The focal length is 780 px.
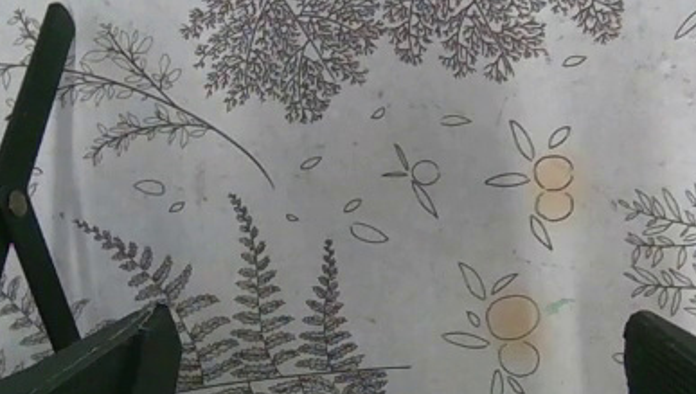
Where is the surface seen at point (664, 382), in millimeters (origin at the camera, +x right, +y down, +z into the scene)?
(51, 30, 120)

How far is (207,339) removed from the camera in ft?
0.66

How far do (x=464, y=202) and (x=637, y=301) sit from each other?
0.157ft

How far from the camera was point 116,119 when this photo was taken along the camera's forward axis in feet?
0.70

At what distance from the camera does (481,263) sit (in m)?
0.19

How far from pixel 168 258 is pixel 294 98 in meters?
0.05

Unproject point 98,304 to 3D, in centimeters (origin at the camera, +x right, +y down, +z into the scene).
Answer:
(-6.5, 2.9, 20.7)

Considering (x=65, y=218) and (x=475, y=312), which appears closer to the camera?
(x=475, y=312)

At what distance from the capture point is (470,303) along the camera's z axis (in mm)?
188

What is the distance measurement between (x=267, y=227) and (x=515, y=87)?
0.07 meters

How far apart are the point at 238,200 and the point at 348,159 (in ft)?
0.10

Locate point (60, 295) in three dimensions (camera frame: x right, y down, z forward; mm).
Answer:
(-69, 24, 191)

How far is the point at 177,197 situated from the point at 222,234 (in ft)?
0.05

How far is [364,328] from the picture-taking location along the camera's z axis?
7.57 inches

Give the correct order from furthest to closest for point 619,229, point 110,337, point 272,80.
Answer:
point 272,80
point 619,229
point 110,337

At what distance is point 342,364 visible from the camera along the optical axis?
0.631 feet

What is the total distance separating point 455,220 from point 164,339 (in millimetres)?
79

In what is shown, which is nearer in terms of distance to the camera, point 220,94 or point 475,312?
point 475,312

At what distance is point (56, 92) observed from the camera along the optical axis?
0.674ft

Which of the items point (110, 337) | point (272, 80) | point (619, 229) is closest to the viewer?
point (110, 337)

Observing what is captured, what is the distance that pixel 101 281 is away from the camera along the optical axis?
8.18 inches

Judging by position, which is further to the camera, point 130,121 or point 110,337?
point 130,121

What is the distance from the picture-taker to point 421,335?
189 mm
